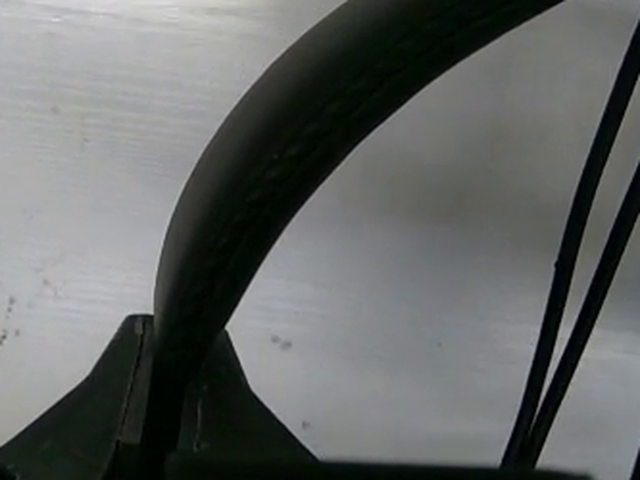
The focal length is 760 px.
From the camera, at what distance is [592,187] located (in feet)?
0.99

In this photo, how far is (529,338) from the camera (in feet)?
1.05

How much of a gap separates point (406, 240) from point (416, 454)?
0.10 m

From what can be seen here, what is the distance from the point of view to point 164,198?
300 mm

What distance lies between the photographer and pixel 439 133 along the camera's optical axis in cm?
29.5

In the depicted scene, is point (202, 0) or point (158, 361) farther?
point (202, 0)

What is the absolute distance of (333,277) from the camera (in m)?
0.31

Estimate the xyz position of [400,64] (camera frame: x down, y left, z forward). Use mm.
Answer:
(-24, -11, 105)

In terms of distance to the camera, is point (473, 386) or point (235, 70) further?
point (473, 386)

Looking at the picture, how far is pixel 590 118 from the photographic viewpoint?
0.29 meters

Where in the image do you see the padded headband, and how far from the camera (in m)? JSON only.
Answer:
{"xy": [335, 73], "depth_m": 0.105}

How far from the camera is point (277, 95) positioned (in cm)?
10.8

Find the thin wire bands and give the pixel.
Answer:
(617, 233)

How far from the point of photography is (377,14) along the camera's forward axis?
0.11m

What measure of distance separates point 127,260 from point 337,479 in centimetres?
28.4

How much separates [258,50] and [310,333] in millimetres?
117

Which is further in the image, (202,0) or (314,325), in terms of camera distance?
(314,325)

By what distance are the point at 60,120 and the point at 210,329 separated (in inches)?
8.27

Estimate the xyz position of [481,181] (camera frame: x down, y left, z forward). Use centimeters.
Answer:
(-2.2, -6.1, 30.1)
